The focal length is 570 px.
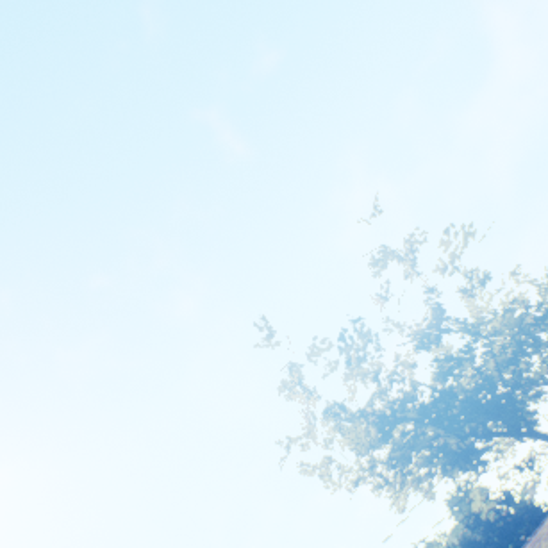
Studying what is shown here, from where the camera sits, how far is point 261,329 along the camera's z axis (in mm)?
22990

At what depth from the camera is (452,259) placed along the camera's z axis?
64.6ft

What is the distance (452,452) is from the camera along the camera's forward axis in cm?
1970

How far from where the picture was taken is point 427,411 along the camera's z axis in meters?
22.0

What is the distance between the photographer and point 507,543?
195 ft
